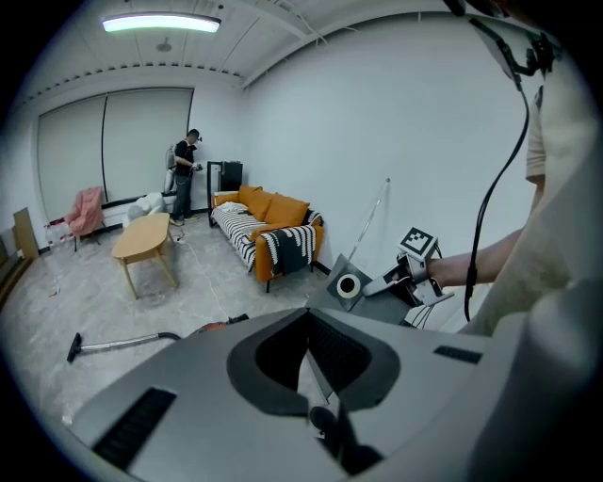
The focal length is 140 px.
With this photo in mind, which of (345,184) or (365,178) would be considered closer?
(365,178)

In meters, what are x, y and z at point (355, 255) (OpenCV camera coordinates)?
(0.458, 0.135, 1.251)

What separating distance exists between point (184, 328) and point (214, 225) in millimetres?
1796

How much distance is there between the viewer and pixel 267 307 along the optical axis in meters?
1.080

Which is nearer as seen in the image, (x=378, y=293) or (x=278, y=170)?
(x=378, y=293)

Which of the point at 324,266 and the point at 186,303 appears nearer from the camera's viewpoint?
the point at 186,303

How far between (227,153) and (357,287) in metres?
3.179

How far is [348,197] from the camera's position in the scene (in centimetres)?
118.1

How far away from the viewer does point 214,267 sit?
1.351m

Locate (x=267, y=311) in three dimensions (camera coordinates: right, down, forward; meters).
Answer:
(-0.298, 0.558, 1.047)

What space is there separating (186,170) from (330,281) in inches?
108.98

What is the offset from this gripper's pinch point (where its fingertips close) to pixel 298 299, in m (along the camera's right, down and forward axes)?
(-0.067, 0.467, 1.095)

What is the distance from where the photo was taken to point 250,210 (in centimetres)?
184.0

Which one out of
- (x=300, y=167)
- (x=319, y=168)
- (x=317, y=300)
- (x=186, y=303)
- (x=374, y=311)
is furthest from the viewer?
(x=300, y=167)

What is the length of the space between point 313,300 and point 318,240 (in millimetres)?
1047

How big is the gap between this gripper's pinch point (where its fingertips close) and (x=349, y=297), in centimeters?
24.8

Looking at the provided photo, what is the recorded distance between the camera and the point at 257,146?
2017 millimetres

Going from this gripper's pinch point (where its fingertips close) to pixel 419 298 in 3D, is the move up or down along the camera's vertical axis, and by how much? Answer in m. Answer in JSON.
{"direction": "down", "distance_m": 0.058}

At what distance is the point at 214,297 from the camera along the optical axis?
1047 millimetres

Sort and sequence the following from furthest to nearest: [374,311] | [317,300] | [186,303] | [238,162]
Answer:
[238,162] → [186,303] → [317,300] → [374,311]

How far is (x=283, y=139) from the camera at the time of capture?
1.585 m

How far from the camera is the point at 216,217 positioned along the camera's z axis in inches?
73.06

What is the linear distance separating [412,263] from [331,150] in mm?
1293

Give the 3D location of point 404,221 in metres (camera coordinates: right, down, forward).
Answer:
(0.717, -0.137, 0.908)

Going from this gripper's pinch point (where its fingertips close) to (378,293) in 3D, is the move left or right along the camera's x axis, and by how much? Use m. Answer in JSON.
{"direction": "right", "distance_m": 0.152}

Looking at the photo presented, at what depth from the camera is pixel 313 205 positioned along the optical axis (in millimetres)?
1483

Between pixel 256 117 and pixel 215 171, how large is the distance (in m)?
1.155
